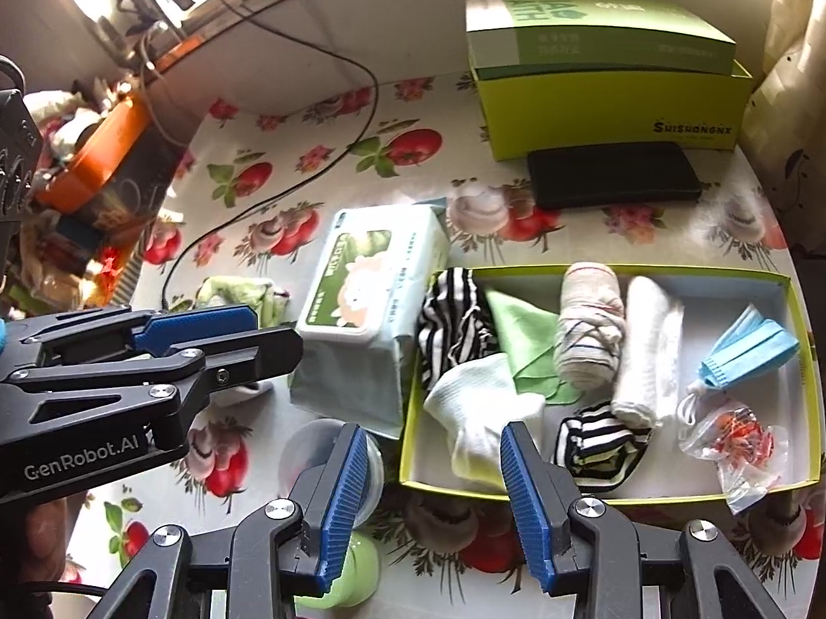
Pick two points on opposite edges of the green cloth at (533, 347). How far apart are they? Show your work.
Real span ≈ 7.5 cm
Opposite edges: (519, 299), (550, 403)
Span in the image = sqrt((550 - 519)^2 + (403 - 299)^2) = 109 px
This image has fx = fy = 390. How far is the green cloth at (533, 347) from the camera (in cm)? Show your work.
Depth = focal length * real span / span in the image = 390 * 7.5 / 109 = 26.8 cm
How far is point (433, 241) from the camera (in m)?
0.283
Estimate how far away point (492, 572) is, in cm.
21.9
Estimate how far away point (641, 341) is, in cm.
21.6
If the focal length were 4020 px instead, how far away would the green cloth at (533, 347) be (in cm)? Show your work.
Depth = focal length * real span / span in the image = 4020 * 7.5 / 109 = 276.6 cm
